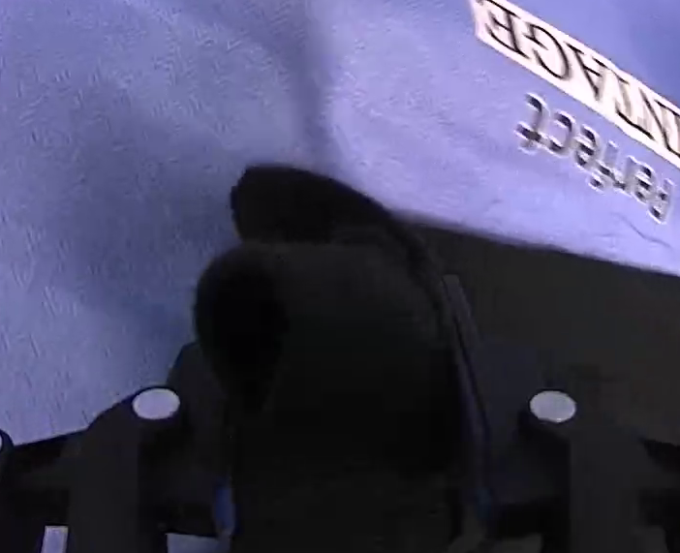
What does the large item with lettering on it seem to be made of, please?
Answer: It seems to be made of fabric.
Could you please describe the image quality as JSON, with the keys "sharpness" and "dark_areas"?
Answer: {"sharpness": "somewhat soft and grainy", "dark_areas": "little detail visible"}
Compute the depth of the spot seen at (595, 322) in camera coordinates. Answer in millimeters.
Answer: 216
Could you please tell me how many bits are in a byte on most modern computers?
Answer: Eight bits
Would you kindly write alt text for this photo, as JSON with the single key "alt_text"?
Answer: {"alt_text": "A black gripper in front of bluish-purple cloth with upside-down printed lettering at the upper right."}
